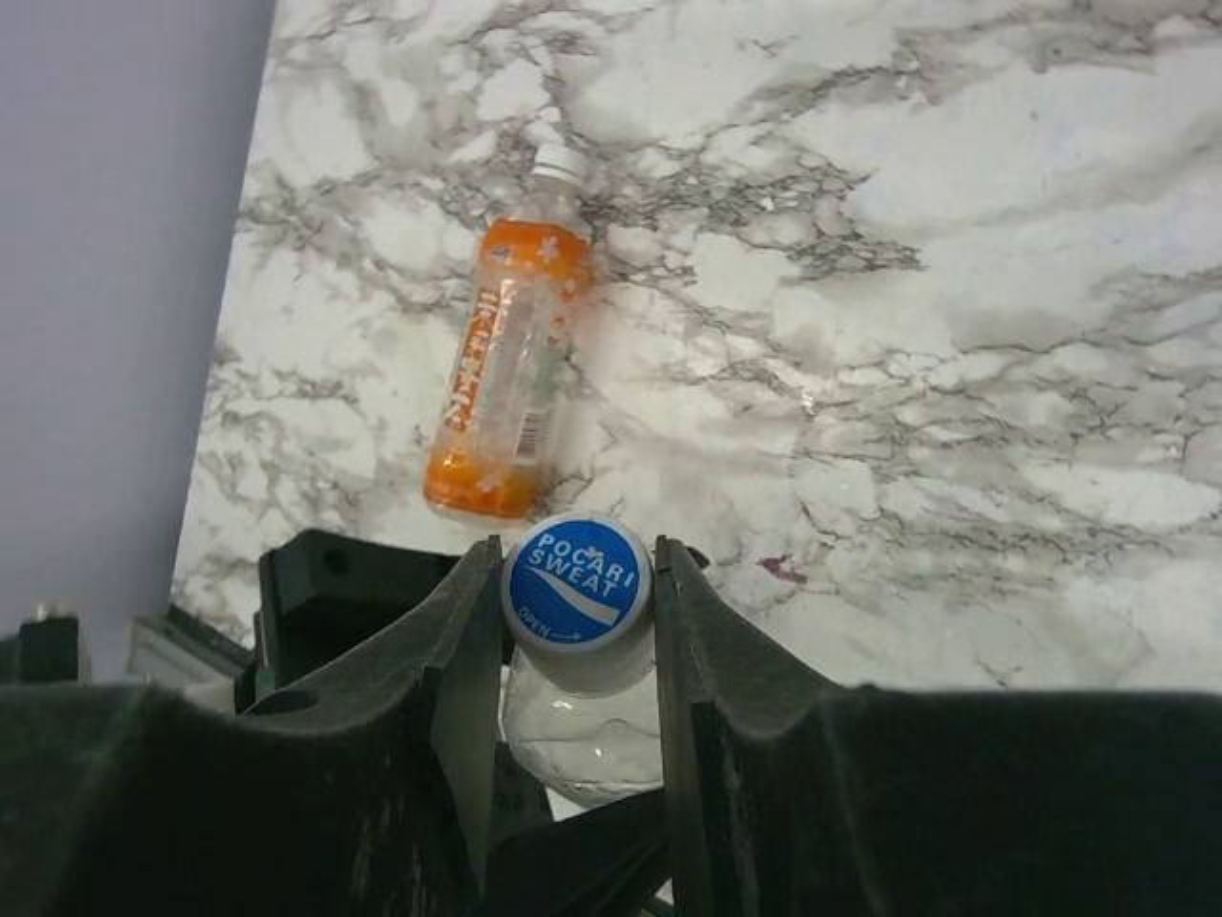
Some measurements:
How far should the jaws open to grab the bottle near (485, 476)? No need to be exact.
2 inches
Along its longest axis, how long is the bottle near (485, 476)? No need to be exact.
9 inches
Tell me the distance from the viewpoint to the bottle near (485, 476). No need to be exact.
17 inches
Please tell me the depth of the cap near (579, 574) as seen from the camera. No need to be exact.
5 inches
